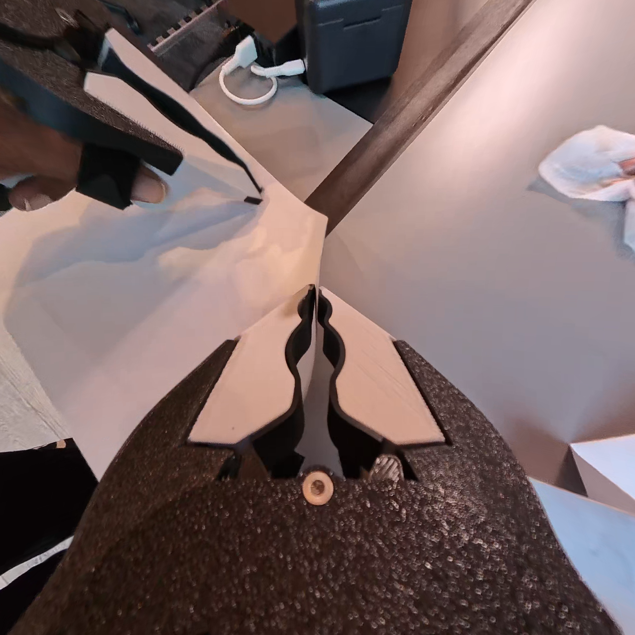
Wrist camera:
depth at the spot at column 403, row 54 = 0.229 m.
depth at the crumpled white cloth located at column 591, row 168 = 0.195 m.
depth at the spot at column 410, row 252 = 0.187 m.
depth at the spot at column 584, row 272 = 0.178 m.
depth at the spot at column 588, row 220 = 0.186 m.
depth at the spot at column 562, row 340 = 0.168 m.
